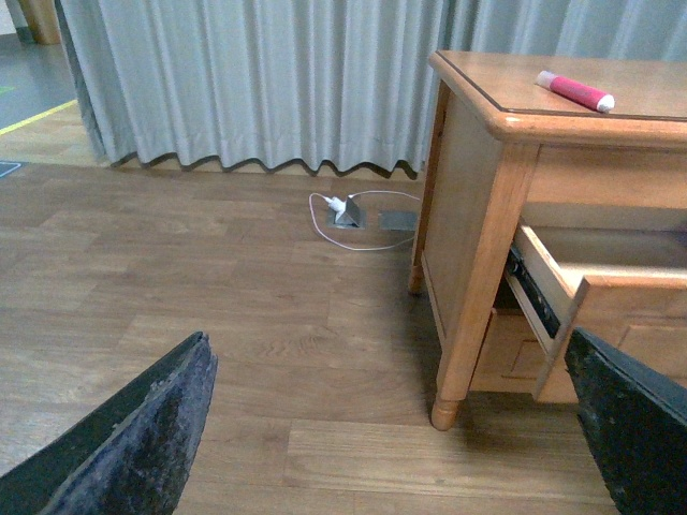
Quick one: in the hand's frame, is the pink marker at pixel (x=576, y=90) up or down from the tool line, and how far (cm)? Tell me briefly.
Offset is 0.6 centimeters up.

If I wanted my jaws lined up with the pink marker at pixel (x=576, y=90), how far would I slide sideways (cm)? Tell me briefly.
It comes to 22.1 centimeters to the right.

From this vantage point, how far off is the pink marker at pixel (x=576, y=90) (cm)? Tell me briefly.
About 41.8 centimeters.

